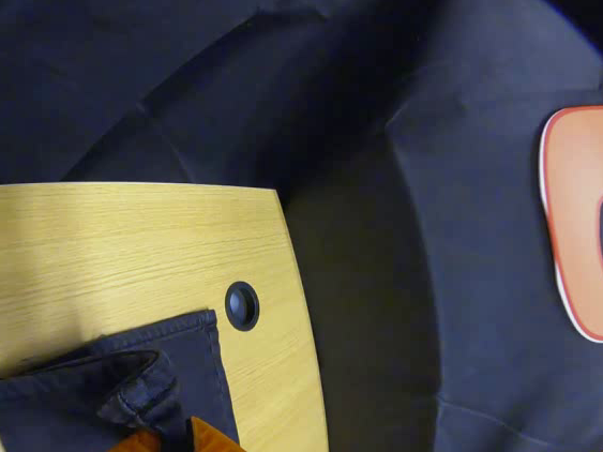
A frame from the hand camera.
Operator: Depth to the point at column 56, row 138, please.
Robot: Approximately 45.6 centimeters
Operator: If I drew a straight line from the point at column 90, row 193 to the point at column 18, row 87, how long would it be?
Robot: Approximately 40.1 centimeters
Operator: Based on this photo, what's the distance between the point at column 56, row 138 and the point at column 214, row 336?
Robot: Approximately 46.9 centimeters
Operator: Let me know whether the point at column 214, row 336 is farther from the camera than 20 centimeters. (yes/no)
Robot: Yes
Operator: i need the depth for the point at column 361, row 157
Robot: Approximately 41.0 centimeters
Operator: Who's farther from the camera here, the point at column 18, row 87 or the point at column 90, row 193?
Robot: The point at column 18, row 87
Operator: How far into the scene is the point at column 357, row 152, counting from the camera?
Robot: Approximately 41.3 centimeters
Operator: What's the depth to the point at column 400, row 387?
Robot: Approximately 39.7 centimeters
